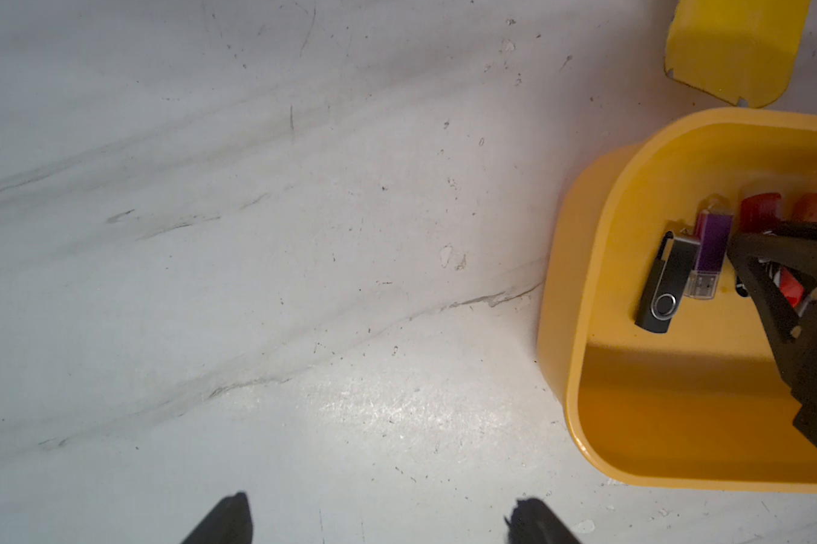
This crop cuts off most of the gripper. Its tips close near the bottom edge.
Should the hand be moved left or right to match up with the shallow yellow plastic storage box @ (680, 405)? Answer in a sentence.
Relative to the end effector, the shallow yellow plastic storage box @ (680, 405) falls on the right.

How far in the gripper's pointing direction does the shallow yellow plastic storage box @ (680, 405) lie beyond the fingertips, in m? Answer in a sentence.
Looking down the gripper's axis, the fingertips are behind the shallow yellow plastic storage box @ (680, 405) by 0.137 meters.

